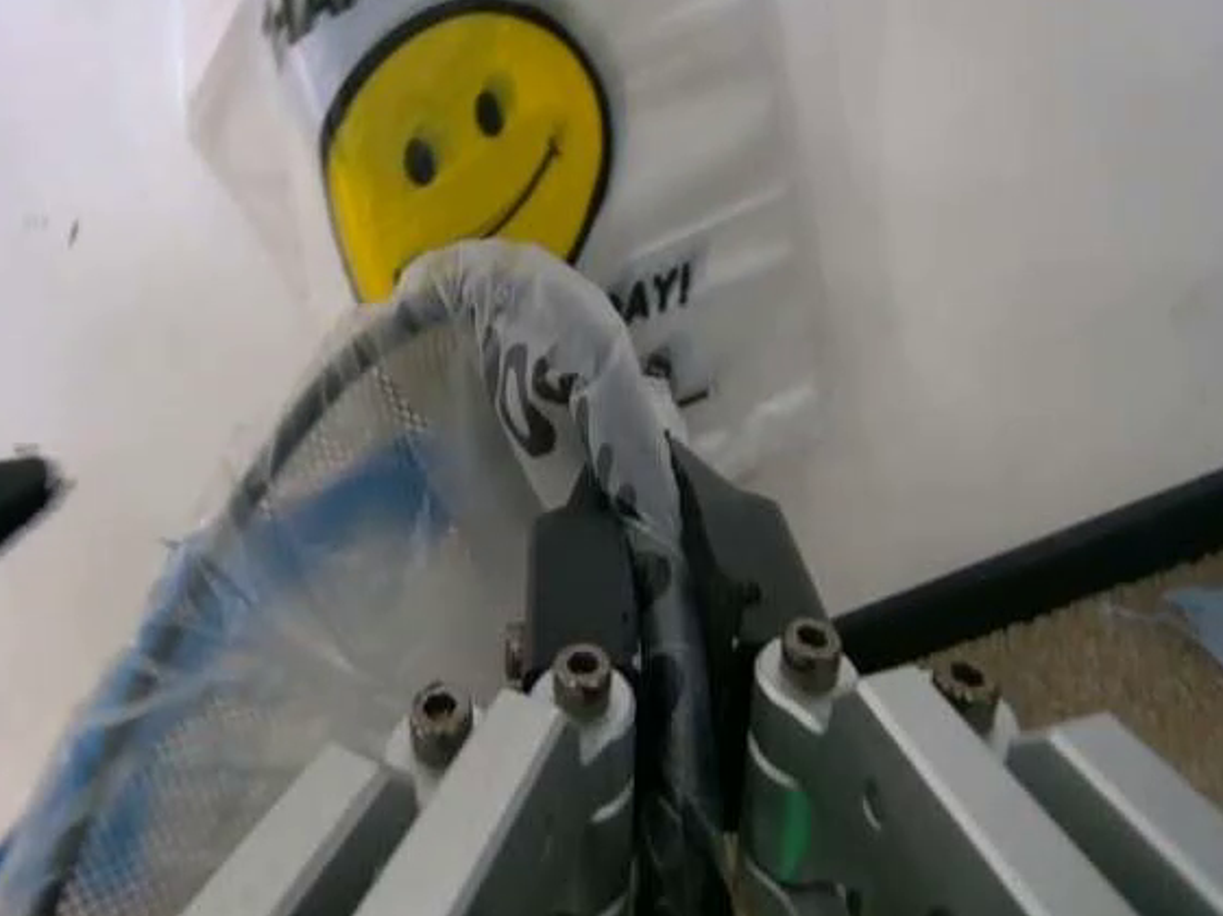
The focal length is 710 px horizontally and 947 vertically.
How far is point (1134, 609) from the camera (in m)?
0.463
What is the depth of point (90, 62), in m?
0.353
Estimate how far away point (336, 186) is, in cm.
30.1
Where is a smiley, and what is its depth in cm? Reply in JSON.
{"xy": [467, 129], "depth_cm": 31.7}
